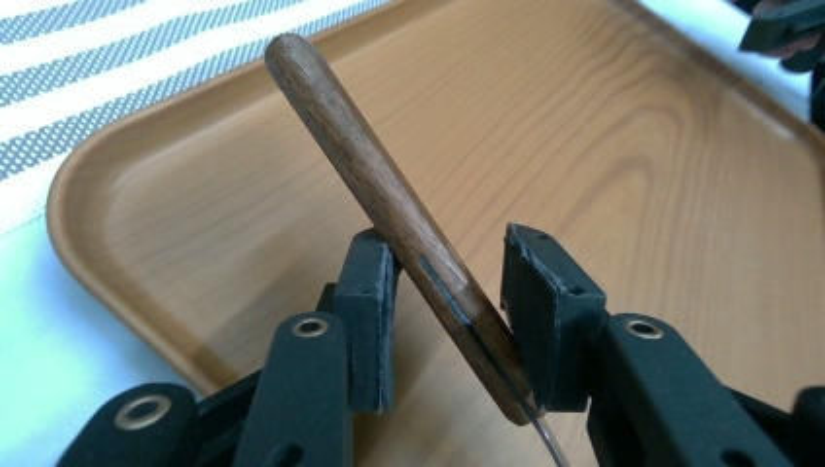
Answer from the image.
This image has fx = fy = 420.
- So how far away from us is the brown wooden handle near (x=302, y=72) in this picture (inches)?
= 3.2
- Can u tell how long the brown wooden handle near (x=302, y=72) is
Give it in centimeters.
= 9.0
